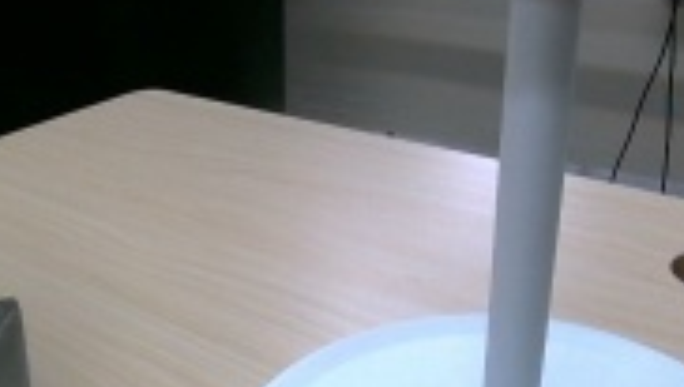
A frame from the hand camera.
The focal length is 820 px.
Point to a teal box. not in this picture
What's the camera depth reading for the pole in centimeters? 23.8 cm
